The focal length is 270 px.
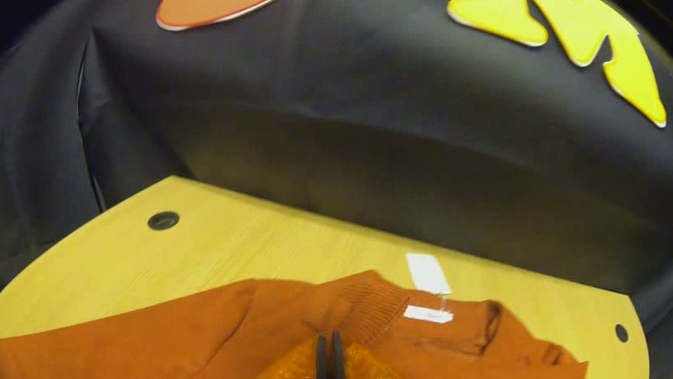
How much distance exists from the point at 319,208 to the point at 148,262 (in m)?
0.28

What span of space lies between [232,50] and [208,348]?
407 millimetres

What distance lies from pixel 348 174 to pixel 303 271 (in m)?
0.16

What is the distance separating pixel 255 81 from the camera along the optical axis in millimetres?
321

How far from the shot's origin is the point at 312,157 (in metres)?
0.37

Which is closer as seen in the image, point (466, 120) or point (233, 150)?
point (466, 120)

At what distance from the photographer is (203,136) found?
0.41 m

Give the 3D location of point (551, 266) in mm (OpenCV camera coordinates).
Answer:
(384, 130, 335)

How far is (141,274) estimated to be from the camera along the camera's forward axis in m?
0.24

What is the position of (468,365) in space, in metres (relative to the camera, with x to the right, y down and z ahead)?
(0.134, 0.188, 0.181)

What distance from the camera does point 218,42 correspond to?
11.95 inches

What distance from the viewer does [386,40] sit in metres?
0.25

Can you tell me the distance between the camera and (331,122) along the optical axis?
321 mm

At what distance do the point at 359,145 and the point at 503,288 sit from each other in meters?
0.32

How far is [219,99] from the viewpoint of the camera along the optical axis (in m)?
0.35

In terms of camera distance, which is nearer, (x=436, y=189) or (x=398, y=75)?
(x=398, y=75)

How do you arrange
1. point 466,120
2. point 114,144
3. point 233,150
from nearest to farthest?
point 466,120
point 233,150
point 114,144

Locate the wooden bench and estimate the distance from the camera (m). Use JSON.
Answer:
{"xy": [262, 247], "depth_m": 0.338}
